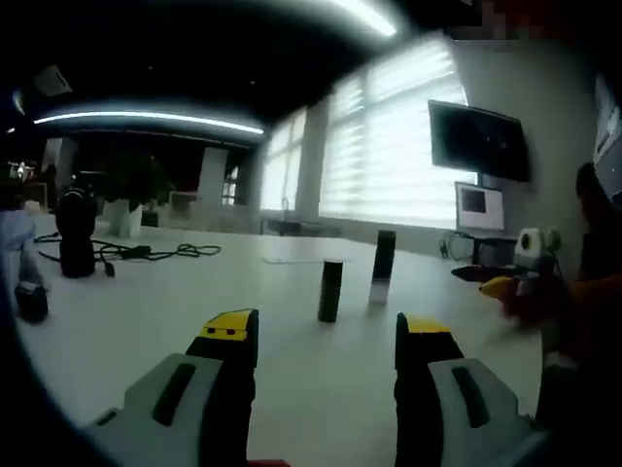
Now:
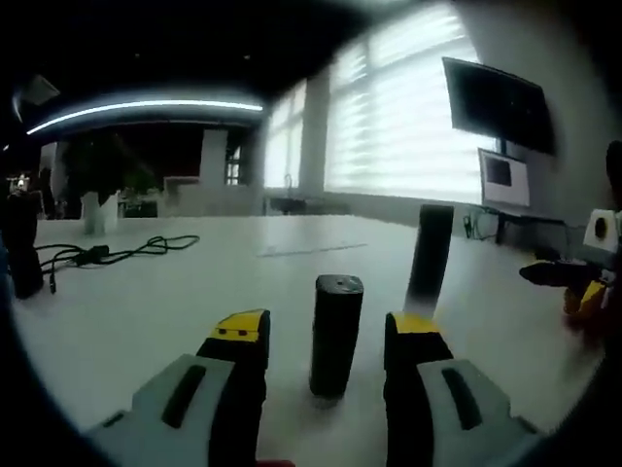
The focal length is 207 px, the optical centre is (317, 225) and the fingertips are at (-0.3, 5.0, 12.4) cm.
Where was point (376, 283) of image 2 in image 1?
[357, 295]
